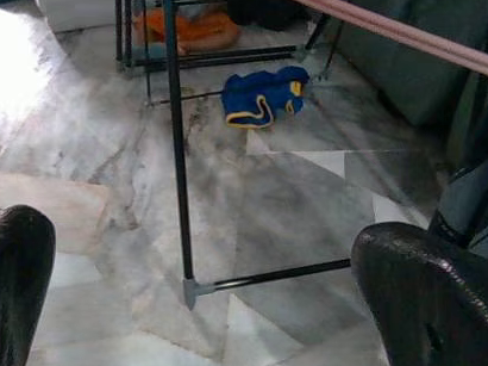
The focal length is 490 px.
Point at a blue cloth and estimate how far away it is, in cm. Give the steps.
Position in the image: (254, 98)
Endpoints: (222, 105), (301, 93)
Apparent size = √((301 − 222)² + (105 − 93)²) = 80 px
True size ≈ 21.4 cm
Distance = focal length × true size ÷ apparent size = 490 × 21.4 ÷ 80 = 131.1 cm
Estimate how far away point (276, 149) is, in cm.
120.2
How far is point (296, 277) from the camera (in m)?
0.950
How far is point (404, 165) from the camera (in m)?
1.173
